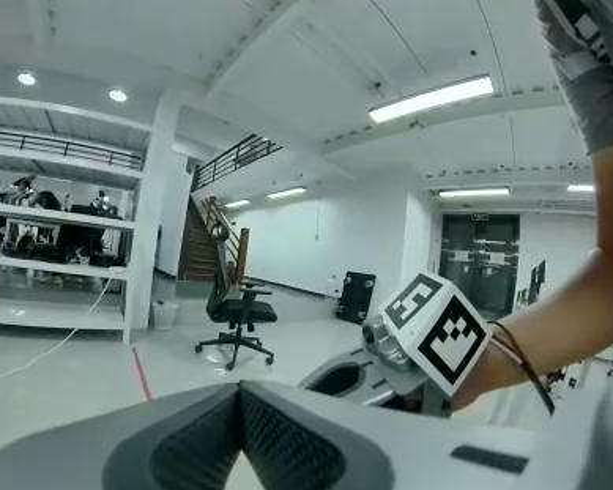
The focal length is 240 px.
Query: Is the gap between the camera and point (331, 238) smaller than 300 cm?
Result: No.
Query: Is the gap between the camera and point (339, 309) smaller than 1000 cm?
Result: Yes.
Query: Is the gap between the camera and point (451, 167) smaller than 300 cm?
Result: No.
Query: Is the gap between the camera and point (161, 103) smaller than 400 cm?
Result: Yes.
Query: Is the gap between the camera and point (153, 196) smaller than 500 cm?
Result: Yes.
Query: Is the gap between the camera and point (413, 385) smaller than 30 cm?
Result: Yes.
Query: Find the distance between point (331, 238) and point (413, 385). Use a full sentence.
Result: Measured point to point, point (331, 238) and point (413, 385) are 526 cm apart.
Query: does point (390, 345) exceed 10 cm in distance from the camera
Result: Yes.
